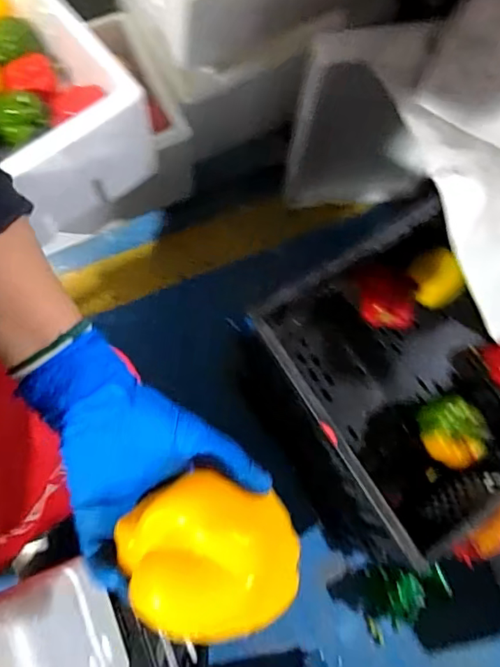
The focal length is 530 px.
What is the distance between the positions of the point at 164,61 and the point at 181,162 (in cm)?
29.5

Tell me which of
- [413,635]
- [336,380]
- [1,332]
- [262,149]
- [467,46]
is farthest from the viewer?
[262,149]

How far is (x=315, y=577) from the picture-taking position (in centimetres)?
117.0

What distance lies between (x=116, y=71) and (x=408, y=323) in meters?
0.622

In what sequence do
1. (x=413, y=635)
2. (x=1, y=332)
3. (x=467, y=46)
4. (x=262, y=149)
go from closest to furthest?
(x=1, y=332)
(x=467, y=46)
(x=413, y=635)
(x=262, y=149)

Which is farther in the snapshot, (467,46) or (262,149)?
(262,149)

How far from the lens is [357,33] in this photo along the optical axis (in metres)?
0.907

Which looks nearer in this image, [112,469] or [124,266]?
[112,469]

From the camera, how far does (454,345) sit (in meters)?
0.964

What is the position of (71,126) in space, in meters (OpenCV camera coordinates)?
(-0.259, -0.300, 0.742)

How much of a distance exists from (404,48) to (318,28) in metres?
0.173

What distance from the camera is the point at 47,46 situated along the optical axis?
3.108ft

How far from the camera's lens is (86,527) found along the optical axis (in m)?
0.347

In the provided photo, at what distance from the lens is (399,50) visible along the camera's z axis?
86.8 centimetres

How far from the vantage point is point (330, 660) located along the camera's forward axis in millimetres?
1129

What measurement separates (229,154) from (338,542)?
910mm

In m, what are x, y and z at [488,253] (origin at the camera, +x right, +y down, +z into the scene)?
(0.355, -0.122, 0.810)

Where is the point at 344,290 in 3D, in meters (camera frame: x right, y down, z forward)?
(0.166, -0.078, 0.952)

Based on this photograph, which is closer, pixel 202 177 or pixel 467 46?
pixel 467 46

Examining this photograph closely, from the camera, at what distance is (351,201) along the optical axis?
130.6 centimetres

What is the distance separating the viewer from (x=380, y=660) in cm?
113.4

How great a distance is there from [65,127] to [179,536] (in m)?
0.640

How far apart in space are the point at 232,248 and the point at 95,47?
0.632m
